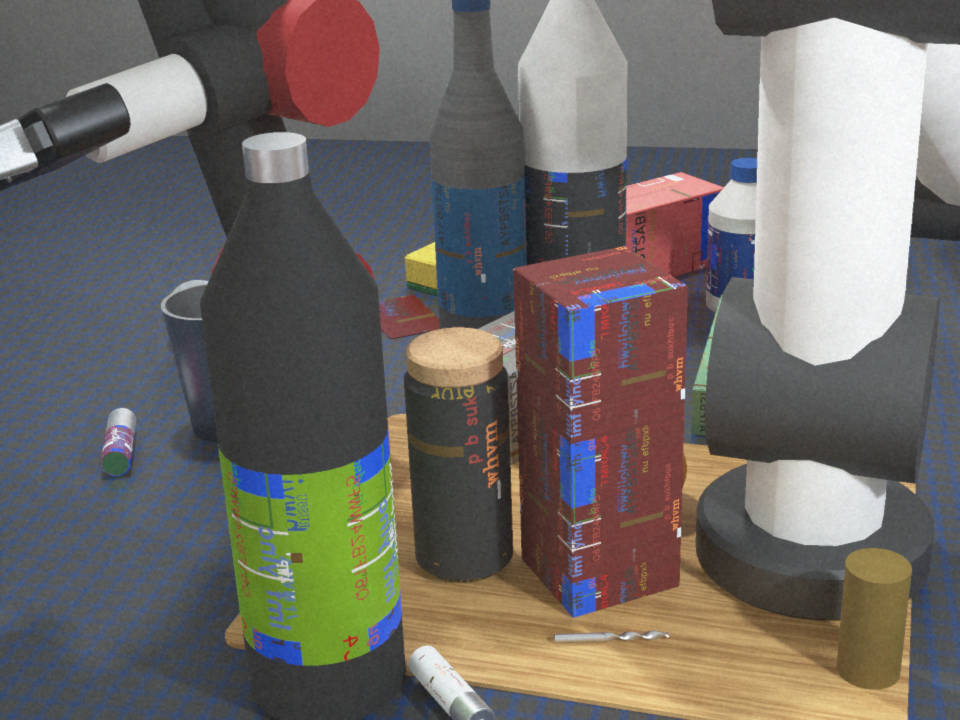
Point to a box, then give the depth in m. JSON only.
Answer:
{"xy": [600, 426], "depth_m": 0.792}

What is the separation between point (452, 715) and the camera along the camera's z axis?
29.45 inches

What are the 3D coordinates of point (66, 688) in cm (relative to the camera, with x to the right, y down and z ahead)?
(-23.5, 18.6, 80.1)

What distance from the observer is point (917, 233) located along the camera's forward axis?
1018 mm

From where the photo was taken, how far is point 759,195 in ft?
2.546

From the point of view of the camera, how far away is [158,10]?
829 mm

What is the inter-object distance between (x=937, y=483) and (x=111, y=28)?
1.248 metres

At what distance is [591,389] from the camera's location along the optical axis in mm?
780

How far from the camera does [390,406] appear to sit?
1.108 metres

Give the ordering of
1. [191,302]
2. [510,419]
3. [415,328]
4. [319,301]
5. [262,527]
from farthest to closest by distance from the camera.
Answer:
[415,328] → [191,302] → [510,419] → [262,527] → [319,301]

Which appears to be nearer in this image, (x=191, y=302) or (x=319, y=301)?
(x=319, y=301)

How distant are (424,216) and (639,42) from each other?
36.6cm

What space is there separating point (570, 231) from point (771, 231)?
1.286ft

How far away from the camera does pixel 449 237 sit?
1.141 meters

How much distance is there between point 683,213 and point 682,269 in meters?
0.056

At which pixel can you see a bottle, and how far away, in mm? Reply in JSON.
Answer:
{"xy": [304, 448], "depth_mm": 687}

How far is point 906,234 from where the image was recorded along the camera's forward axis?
0.762m

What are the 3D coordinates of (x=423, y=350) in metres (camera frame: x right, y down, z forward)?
(-0.033, -0.006, 0.832)

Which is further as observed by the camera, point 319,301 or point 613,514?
point 613,514
